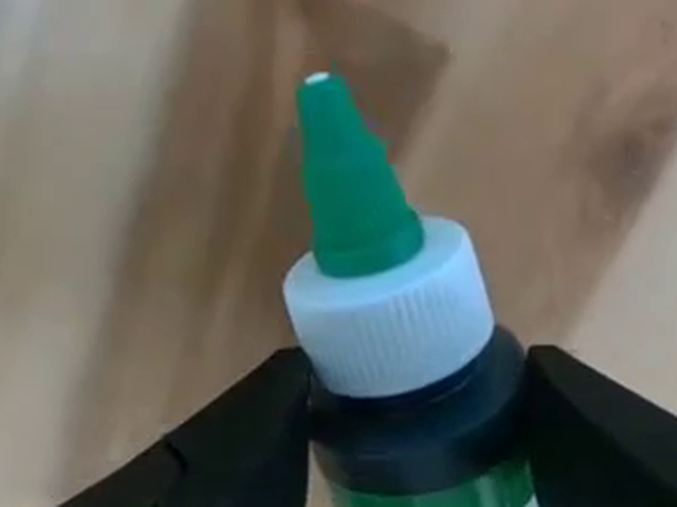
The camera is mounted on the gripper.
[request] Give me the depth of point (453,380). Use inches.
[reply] It's about 3.8 in away.
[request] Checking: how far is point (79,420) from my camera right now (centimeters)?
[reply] Roughly 12.5 cm from the viewpoint.
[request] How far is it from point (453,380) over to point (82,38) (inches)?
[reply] They're about 2.7 in apart.
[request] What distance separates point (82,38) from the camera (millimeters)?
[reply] I'd say 105 mm.
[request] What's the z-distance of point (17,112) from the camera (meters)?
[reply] 0.107 m.
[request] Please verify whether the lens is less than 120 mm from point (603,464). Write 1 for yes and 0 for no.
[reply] 1
